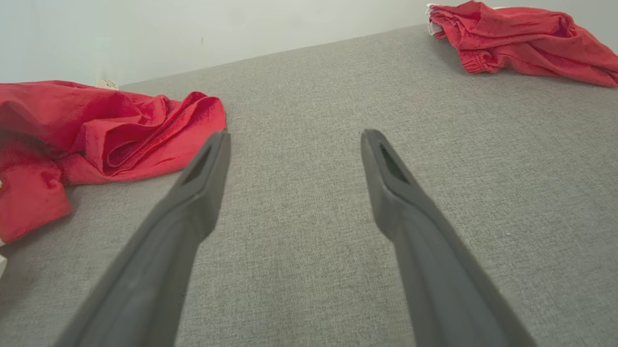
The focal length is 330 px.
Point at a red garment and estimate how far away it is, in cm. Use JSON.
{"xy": [524, 39], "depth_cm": 28.5}
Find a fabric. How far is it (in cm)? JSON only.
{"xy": [575, 172], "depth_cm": 21.1}
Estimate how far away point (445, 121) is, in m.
0.269
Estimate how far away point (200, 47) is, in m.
0.621
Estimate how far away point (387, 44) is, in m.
0.427
